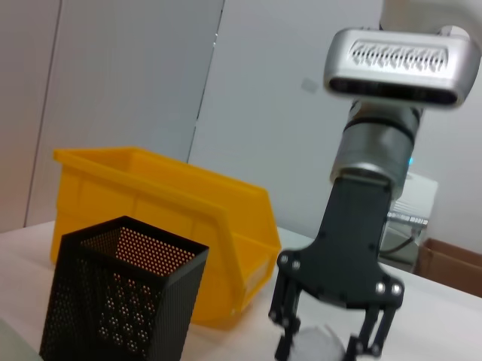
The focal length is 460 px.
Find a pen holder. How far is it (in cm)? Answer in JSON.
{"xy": [121, 294], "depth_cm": 26.9}
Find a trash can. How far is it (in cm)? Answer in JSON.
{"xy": [166, 204], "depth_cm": 41.7}
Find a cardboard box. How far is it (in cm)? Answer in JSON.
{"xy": [452, 266], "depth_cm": 201.6}
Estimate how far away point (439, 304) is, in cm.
65.8
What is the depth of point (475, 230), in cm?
159.9
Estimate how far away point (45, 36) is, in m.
0.502
